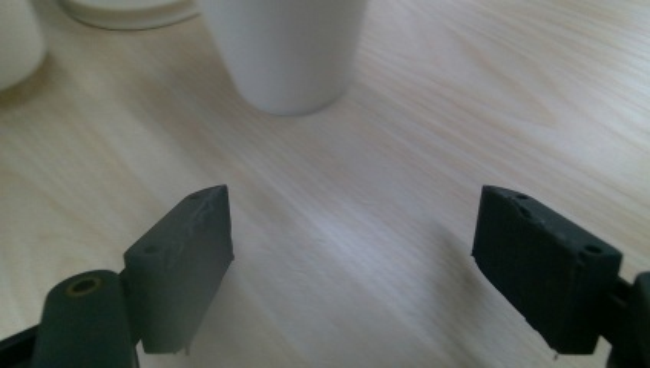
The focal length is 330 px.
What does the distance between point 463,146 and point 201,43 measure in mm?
132

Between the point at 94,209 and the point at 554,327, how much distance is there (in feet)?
0.472

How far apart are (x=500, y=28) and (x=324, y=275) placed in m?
0.154

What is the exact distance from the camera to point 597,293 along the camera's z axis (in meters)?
0.062

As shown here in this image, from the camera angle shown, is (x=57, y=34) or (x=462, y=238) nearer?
(x=462, y=238)

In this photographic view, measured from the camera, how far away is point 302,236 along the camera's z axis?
118mm

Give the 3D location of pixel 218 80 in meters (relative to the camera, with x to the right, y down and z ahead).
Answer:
(-0.048, -0.047, 0.152)

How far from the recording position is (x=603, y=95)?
14.9 centimetres

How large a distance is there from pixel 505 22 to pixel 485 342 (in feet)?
0.514

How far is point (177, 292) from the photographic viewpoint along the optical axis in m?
0.065

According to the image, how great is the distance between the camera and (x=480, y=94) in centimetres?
14.9

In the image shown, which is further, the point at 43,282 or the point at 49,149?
the point at 49,149

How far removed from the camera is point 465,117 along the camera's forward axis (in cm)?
14.3

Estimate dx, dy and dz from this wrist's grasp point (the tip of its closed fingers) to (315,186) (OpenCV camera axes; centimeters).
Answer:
(-1.2, -0.6, 1.5)

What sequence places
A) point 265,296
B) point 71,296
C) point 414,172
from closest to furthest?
point 71,296
point 265,296
point 414,172

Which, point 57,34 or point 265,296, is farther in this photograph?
point 57,34

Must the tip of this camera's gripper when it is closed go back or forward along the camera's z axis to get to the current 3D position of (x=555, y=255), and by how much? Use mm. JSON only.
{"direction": "back", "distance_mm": 46}

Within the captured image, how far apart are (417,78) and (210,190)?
110 mm

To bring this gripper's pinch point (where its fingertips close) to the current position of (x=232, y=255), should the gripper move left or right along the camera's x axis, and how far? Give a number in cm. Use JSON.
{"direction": "left", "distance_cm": 4.0}

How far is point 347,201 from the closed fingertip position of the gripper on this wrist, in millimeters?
12

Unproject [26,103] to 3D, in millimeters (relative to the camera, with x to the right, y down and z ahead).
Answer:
(-131, -35, 145)

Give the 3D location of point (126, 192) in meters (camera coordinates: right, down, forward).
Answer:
(-0.075, 0.003, 0.125)

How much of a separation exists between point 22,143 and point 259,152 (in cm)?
9.8

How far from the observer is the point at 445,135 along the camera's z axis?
0.455ft

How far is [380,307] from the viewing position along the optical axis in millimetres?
107

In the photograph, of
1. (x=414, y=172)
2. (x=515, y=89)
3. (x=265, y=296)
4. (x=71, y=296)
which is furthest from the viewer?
(x=515, y=89)

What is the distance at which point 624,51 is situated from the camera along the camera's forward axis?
6.41 inches
